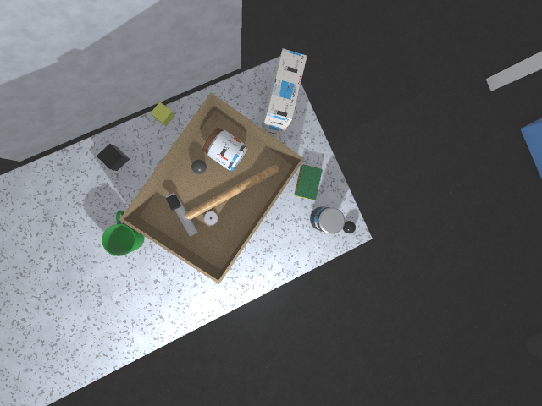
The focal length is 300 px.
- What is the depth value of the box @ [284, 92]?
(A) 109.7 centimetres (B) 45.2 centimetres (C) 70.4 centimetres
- C
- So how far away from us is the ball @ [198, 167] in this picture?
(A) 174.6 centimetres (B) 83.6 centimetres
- B
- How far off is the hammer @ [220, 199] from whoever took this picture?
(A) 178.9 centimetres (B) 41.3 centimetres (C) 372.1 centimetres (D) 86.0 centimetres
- D
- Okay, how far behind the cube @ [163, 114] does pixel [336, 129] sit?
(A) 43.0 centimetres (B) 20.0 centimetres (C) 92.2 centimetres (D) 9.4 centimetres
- C
